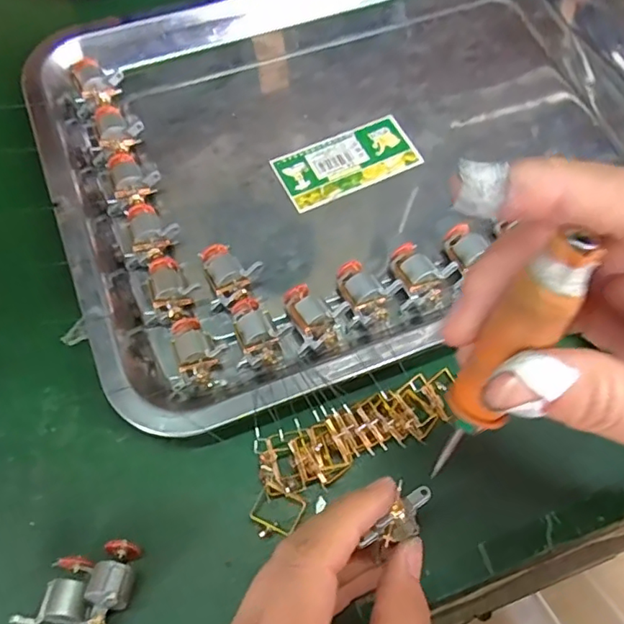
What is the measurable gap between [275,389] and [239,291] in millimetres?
55

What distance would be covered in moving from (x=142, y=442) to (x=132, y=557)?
0.05 metres

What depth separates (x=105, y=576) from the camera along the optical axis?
212 millimetres

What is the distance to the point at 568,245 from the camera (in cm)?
12.7

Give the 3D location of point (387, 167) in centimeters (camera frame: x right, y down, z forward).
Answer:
(4.3, -8.1, 32.7)

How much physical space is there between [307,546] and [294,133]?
0.24 metres

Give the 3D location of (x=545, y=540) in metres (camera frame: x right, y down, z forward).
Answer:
(0.100, 0.098, 0.232)

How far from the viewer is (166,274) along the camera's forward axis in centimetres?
28.2

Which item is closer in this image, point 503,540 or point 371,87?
point 503,540

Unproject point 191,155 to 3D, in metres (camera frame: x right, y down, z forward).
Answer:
(-0.068, -0.088, 0.331)

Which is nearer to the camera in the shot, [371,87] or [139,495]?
[139,495]

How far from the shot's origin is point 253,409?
24.5cm

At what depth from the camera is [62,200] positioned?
298mm

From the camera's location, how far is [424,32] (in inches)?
14.90

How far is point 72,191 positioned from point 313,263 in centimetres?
13.2

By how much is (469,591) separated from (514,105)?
0.902ft

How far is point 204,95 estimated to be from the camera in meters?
0.35

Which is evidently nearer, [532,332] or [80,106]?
[532,332]

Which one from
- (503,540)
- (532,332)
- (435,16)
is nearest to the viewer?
(532,332)

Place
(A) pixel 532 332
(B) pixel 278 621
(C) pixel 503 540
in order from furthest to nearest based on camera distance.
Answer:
1. (C) pixel 503 540
2. (B) pixel 278 621
3. (A) pixel 532 332

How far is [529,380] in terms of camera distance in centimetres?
13.2

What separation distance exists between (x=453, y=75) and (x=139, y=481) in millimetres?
297

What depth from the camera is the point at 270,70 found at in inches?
14.23
